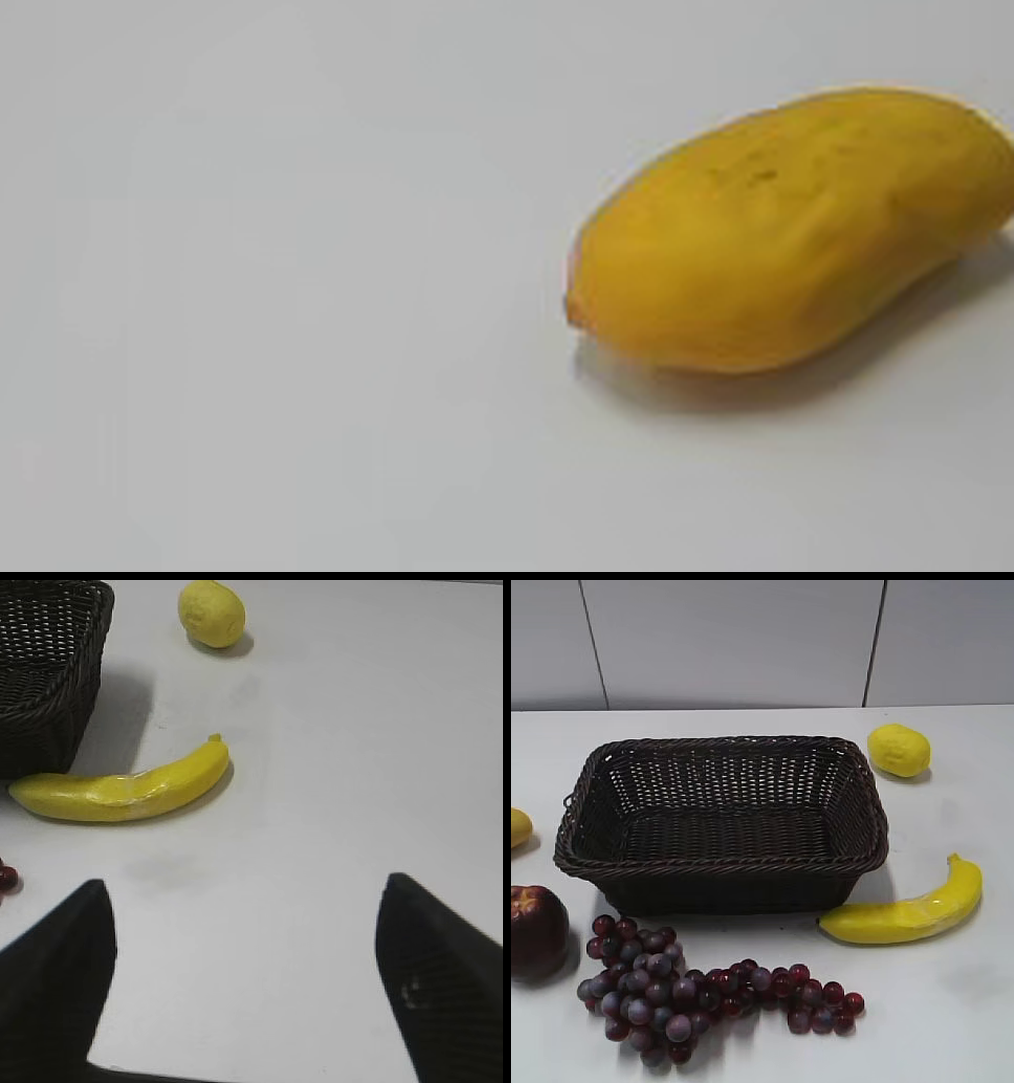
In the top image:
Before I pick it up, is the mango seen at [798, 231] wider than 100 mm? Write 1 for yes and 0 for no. 0
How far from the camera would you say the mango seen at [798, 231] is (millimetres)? Close to 438 mm.
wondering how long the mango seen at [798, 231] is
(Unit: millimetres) About 119 mm.
